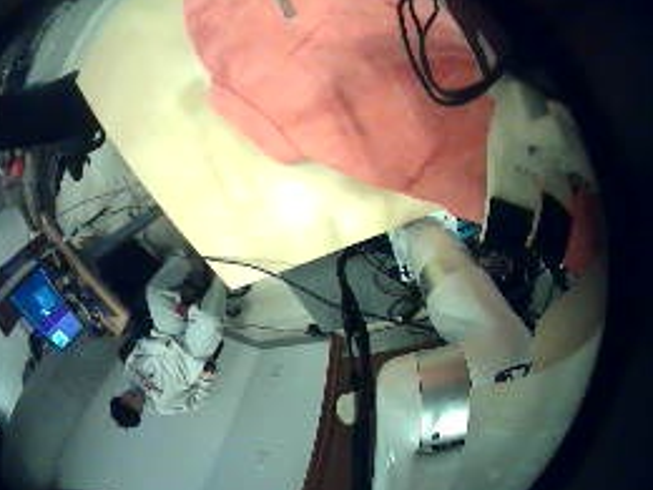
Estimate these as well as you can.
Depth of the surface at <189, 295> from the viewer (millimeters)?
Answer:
963 millimeters.
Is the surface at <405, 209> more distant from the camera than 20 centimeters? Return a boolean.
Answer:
True
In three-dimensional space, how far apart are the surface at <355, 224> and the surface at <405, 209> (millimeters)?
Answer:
84 millimeters.
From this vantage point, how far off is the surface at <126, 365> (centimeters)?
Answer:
63.3 centimeters.
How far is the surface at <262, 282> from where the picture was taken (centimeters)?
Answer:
144.0 centimeters.
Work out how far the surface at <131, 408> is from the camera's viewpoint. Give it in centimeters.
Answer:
39.4 centimeters.
